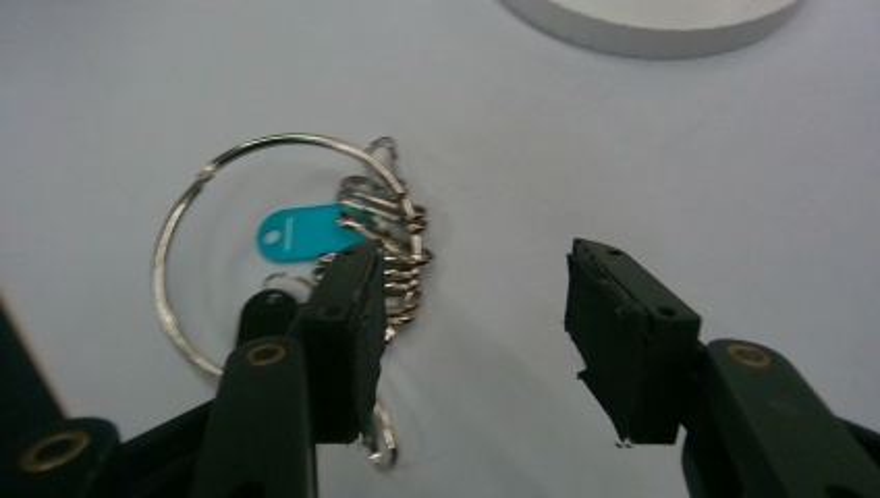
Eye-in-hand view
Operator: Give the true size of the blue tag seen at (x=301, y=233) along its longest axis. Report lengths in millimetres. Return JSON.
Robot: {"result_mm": 35}
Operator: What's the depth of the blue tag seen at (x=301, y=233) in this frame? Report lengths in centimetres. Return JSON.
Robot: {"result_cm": 16.8}
